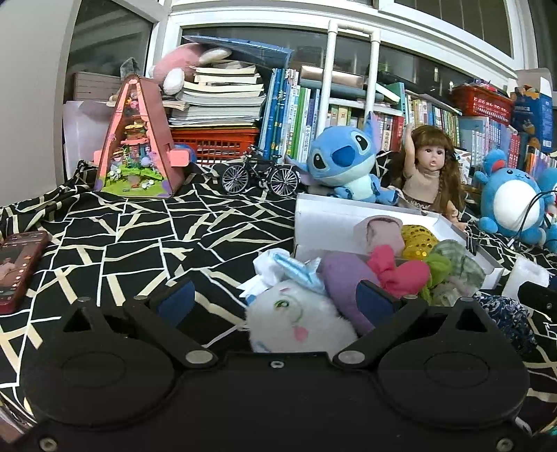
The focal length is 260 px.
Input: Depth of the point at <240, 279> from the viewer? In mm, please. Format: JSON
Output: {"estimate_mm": 262}
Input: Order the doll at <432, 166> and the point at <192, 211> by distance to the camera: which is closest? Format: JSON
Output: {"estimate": "point at <192, 211>"}
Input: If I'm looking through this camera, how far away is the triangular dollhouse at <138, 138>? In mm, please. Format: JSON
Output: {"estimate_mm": 453}
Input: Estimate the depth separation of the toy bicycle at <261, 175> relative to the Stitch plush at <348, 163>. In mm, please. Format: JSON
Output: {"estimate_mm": 82}
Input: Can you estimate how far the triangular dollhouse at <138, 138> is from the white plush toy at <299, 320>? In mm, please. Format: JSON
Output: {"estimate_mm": 473}
